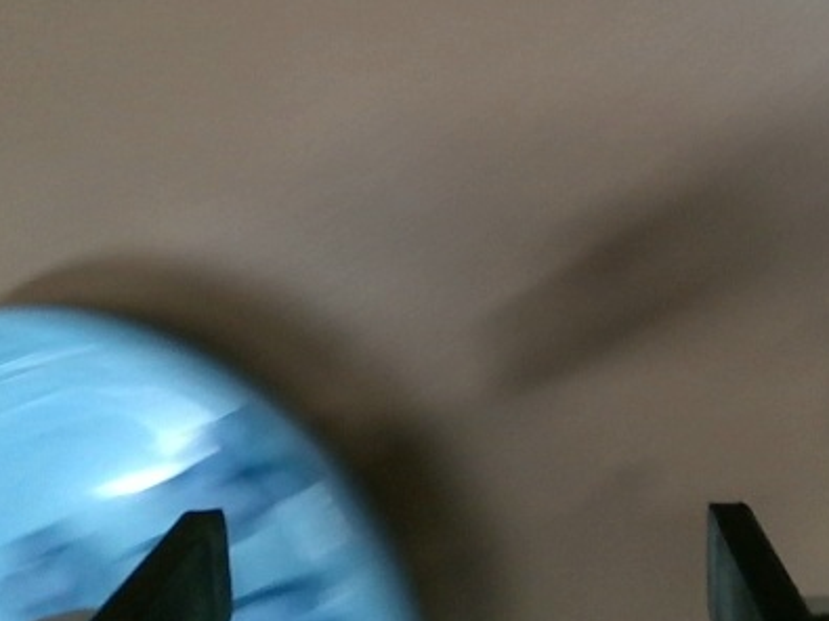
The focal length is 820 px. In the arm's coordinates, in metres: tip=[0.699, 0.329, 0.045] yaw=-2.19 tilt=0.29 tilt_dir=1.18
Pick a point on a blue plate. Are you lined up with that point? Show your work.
Blue plate: pixel (28, 443)
Going straight down, the gripper lands at: (527, 429)
Offset right in the picture ~ -0.147 m
Offset up in the picture ~ -0.016 m
Picture right, in the arm's axes = (cos(yaw), sin(yaw)) = (cos(-2.19), sin(-2.19)) = (-0.580, -0.814)
Picture up, in the arm's axes = (-sin(yaw), cos(yaw)) = (0.814, -0.580)
Move = offset right * picture right + offset up * picture up = -0.147 * (-0.580, -0.814) + (-0.016) * (0.814, -0.580) = (0.072, 0.129) m
New position = tip + move = (0.699, 0.329) + (0.072, 0.129) = (0.771, 0.458) m
Length of the move = sqrt(0.072**2 + 0.129**2) = 0.148 m
Lined up (within 0.02 m)? 0.148 >= 0.02, so no
